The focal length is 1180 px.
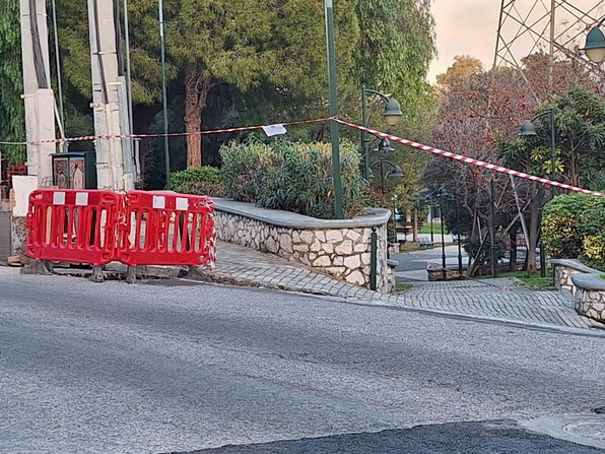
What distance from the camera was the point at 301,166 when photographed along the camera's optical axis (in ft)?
84.2

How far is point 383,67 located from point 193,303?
2696cm

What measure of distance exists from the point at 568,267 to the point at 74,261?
1201cm

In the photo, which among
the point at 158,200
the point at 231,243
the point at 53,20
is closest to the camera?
the point at 158,200

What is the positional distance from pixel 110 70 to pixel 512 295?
32.1 feet

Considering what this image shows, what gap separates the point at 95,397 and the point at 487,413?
2.92m

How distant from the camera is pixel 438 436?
308 inches

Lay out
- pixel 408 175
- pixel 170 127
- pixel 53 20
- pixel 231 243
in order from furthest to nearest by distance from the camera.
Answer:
pixel 408 175 → pixel 170 127 → pixel 53 20 → pixel 231 243

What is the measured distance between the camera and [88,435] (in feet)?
25.2

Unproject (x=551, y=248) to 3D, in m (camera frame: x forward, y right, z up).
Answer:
(27.86, 5.87, -0.50)

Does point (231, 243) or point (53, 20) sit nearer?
point (231, 243)

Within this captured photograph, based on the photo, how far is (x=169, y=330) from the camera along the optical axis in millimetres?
12533

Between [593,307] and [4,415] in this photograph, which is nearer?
[4,415]

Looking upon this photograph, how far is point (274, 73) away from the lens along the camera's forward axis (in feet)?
119

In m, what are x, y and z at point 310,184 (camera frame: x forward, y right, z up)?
(25.41, 0.16, 0.92)

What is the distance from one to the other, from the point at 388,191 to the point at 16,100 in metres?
15.8

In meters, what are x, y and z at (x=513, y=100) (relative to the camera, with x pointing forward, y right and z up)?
(42.06, 7.52, 4.53)

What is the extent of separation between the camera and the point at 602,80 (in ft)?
139

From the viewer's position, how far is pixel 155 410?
27.8ft

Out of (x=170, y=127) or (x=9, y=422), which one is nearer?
(x=9, y=422)

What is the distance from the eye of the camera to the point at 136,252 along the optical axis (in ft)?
60.1

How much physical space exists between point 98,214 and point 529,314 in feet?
26.3

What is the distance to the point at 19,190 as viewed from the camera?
2272cm
